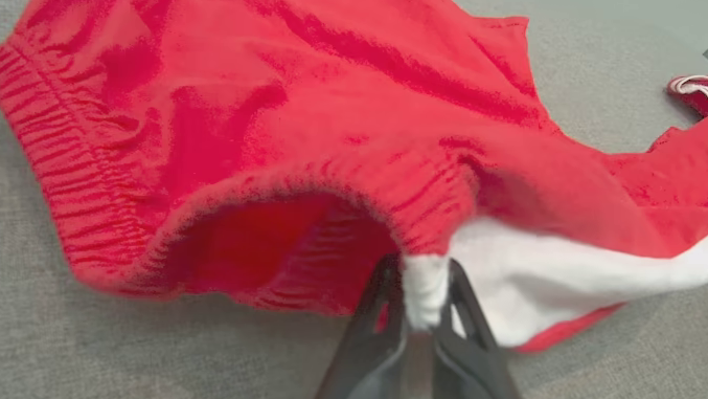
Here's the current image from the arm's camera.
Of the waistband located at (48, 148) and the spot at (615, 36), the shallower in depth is the waistband located at (48, 148).
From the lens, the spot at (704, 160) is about 204 mm away.
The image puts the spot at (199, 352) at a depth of 148 mm.
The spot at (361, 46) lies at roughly 262 mm from the camera.
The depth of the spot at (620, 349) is 205 mm.
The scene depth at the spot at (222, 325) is 155 mm.
